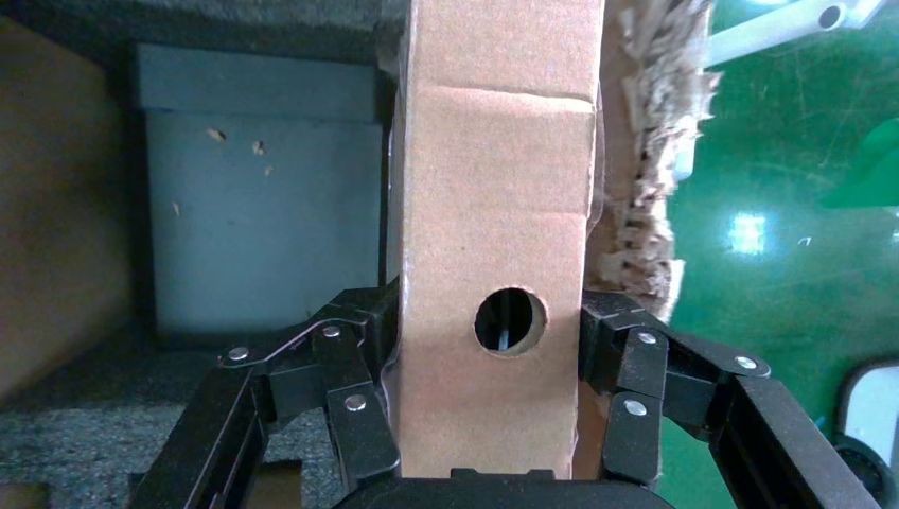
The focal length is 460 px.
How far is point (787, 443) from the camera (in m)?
0.08
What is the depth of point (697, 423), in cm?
11.0
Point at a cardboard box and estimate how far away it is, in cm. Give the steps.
Location: (494, 138)
Opposite edges: (402, 232), (584, 242)
Size in the image = sqrt((584 - 402)**2 + (242 - 232)**2) = 182 px
True size ~ 5.1 cm
Depth = focal length * true size / size in the image = 460 * 5.1 / 182 = 12.9 cm
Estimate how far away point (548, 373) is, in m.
0.13
